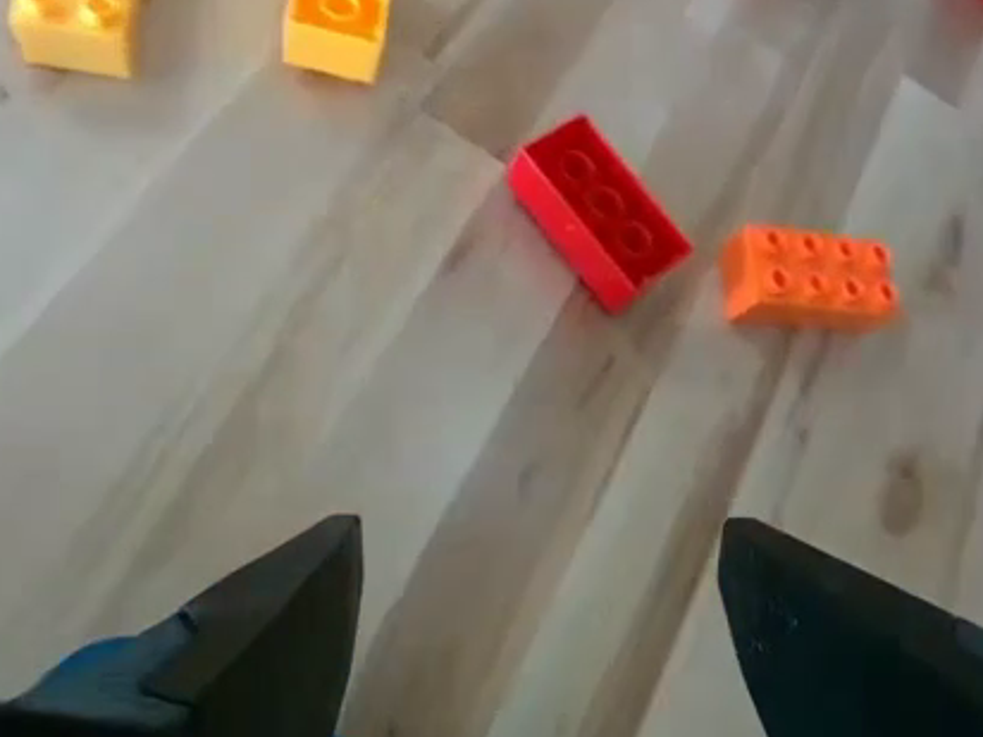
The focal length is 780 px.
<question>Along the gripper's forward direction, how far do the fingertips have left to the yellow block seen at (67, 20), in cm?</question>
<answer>16.6 centimeters or so.</answer>
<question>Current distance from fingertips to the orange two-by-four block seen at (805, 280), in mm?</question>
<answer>Roughly 214 millimeters.</answer>
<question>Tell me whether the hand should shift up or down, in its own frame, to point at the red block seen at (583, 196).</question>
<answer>You'd move up.</answer>
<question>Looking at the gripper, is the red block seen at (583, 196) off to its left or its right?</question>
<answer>The red block seen at (583, 196)? right.</answer>
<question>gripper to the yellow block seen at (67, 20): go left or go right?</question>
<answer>The answer is left.</answer>
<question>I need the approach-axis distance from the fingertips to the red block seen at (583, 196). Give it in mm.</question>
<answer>Something like 178 millimeters.</answer>
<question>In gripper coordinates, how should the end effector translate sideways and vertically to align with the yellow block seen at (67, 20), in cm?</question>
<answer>It's 13.8 centimeters left and 9.1 centimeters up.</answer>
